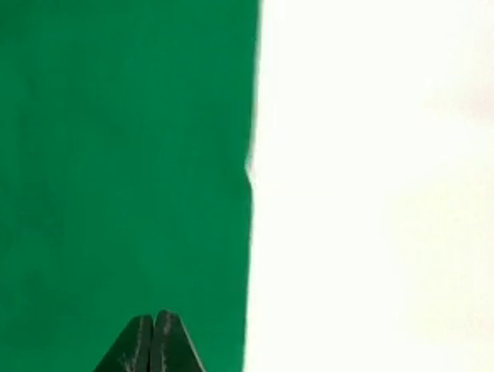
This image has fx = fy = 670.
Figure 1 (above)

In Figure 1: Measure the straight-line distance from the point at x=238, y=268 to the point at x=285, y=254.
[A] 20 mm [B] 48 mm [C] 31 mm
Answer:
[A] 20 mm
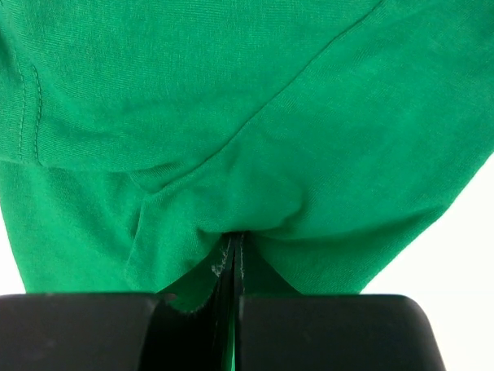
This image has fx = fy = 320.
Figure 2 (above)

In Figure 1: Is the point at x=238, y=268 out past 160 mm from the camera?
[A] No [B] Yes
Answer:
[B] Yes
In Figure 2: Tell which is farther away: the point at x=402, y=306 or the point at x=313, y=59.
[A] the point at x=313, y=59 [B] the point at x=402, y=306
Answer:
[A] the point at x=313, y=59
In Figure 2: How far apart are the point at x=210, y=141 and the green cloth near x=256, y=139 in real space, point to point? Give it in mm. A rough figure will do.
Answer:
18 mm.
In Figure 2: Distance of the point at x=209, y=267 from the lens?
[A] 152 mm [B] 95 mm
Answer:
[B] 95 mm
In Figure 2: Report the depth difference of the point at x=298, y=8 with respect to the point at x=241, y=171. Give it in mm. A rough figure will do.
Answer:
-23 mm.
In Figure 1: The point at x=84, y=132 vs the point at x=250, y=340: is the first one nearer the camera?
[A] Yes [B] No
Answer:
[A] Yes
